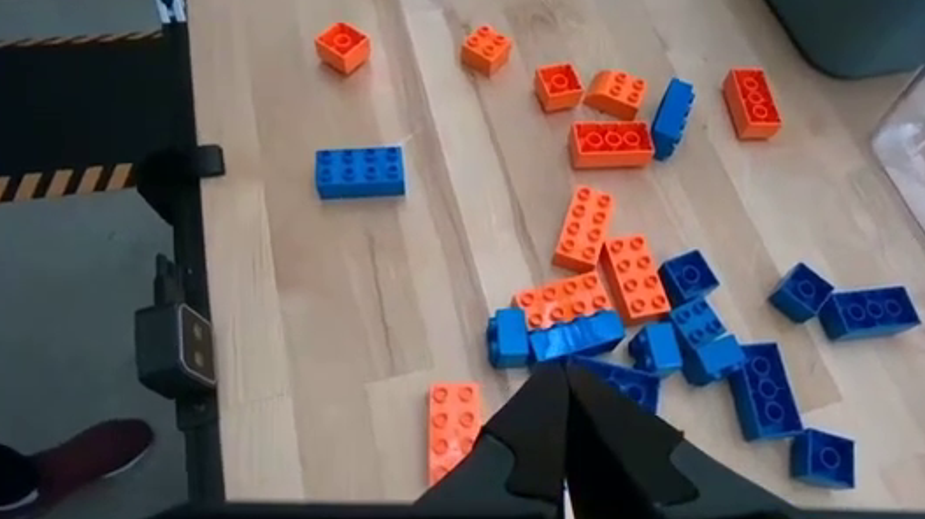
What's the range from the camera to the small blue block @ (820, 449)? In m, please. Roughly 0.381 m.
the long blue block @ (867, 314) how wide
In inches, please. roughly 1.5 in
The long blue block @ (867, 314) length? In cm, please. I'd put the long blue block @ (867, 314) at 7.3 cm.
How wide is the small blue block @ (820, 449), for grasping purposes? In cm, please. About 3.9 cm, judging by the image.
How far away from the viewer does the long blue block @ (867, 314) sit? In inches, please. 16.6 in from the camera.
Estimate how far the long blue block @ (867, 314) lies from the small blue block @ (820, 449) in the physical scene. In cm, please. Approximately 11.3 cm.
